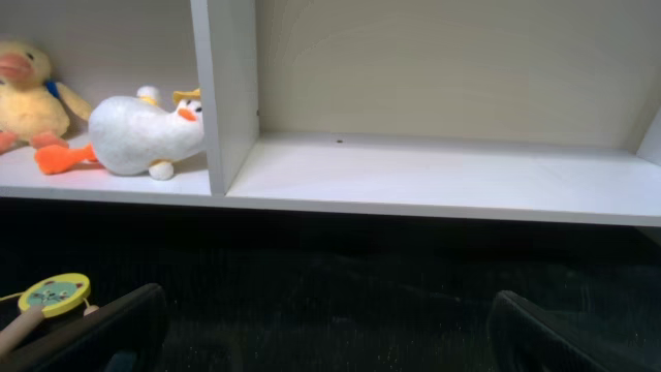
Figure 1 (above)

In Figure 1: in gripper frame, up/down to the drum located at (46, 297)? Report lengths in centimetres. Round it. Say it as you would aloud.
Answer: Fourteen centimetres down.
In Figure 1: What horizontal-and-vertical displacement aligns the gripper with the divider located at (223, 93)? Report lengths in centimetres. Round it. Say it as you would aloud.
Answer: Ten centimetres left, one centimetre up.
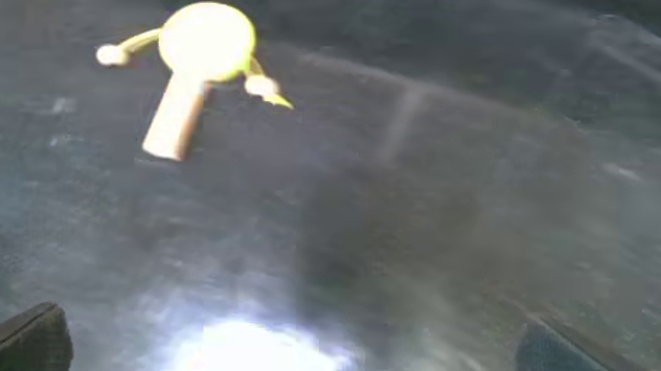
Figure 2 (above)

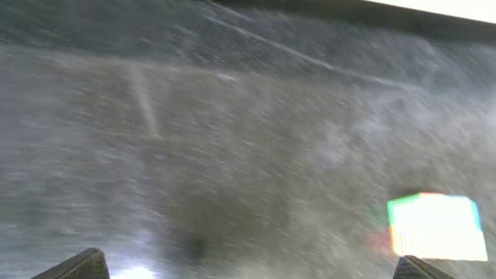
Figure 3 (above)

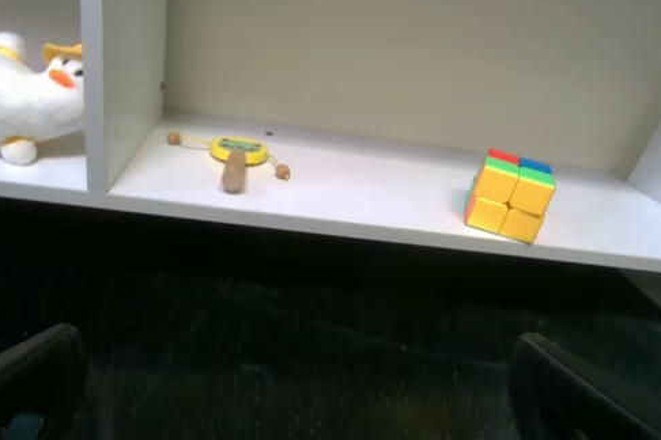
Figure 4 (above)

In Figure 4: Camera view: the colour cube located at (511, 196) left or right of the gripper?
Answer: Right.
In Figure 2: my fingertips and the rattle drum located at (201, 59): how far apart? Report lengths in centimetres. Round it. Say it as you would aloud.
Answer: Twenty-one centimetres.
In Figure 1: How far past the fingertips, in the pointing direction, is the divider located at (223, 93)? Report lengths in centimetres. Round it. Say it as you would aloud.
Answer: Twenty-three centimetres.
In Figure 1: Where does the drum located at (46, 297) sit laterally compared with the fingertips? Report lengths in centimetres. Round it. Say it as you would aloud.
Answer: Twenty-four centimetres left.
